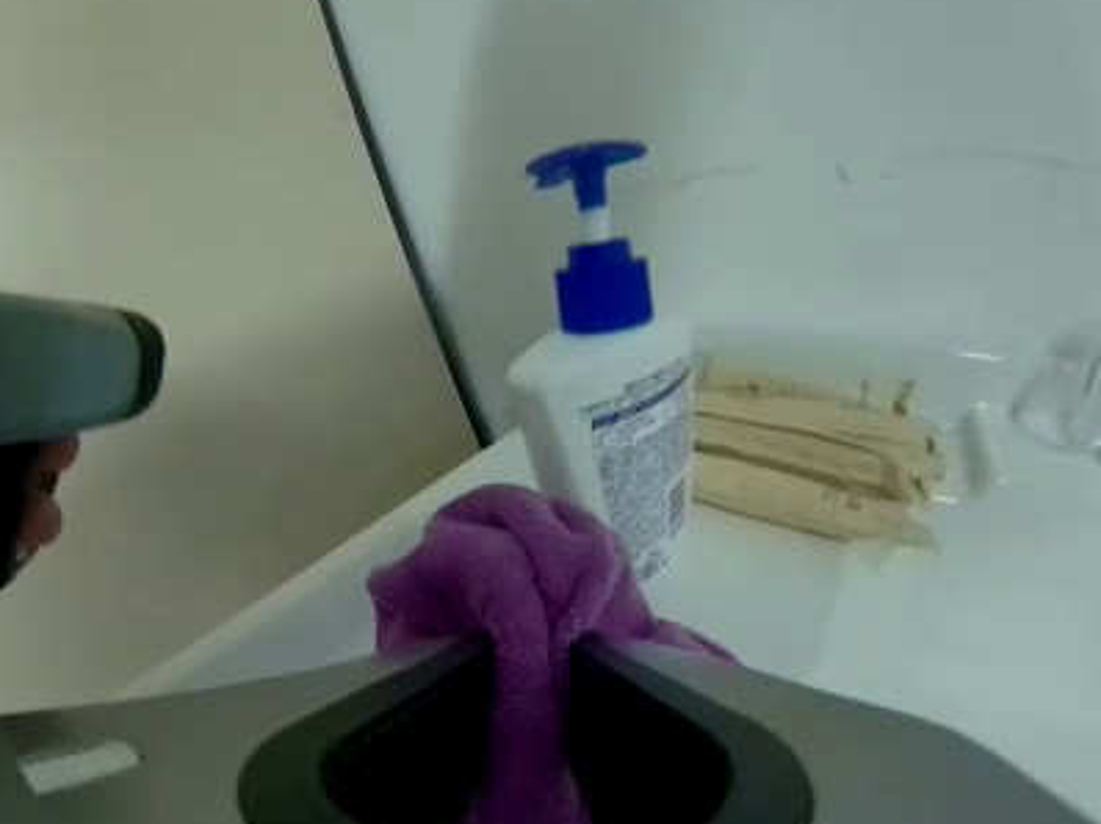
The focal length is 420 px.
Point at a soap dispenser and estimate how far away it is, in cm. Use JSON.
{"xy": [598, 394], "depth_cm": 12.0}
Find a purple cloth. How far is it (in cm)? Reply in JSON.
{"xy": [513, 565], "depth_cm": 10.4}
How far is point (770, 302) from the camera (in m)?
0.312
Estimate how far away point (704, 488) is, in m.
0.220
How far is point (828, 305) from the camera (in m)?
0.282
